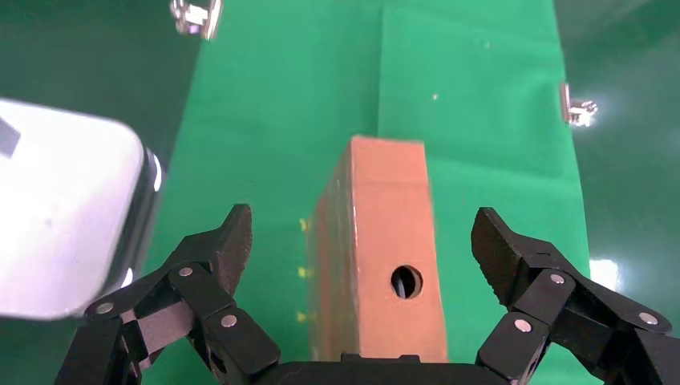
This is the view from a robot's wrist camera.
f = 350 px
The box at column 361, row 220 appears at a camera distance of 204 millimeters.
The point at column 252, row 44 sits 538 millimeters from the camera.
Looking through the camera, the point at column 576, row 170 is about 540 millimeters away.
